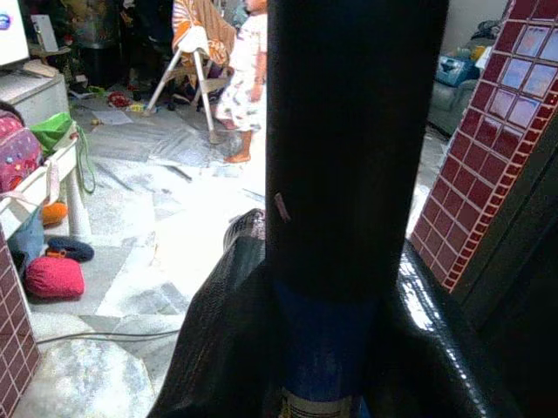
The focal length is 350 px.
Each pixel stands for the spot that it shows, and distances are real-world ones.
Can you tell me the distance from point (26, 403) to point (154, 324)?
13.07 inches

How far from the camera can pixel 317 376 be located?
0.216 ft

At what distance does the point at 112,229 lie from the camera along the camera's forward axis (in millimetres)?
1406

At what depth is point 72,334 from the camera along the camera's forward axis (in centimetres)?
99.1

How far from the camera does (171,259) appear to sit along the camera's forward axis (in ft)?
4.30

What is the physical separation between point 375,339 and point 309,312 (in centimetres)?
1.4

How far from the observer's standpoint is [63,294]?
3.523 ft

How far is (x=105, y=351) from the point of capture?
967 mm

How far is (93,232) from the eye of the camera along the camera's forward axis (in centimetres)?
136.7

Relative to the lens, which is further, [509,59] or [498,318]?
[498,318]

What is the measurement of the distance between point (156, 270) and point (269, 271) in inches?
50.60

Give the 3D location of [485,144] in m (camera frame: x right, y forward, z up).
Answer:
(0.378, 0.649, 0.109)

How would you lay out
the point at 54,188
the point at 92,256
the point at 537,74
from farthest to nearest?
1. the point at 92,256
2. the point at 54,188
3. the point at 537,74

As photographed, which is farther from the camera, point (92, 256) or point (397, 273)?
point (92, 256)

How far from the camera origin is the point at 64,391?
86.6 centimetres

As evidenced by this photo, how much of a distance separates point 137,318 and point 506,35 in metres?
1.14

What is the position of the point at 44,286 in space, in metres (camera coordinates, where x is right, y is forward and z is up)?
(-0.694, 1.052, -0.245)

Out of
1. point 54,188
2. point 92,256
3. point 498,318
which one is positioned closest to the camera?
point 498,318

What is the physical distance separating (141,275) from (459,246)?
1.00 m

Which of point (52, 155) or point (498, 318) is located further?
point (52, 155)

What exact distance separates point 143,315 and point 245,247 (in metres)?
1.14

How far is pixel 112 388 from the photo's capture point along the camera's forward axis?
0.89m

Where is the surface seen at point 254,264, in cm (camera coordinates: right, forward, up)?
(-0.5, 6.6, -1.1)
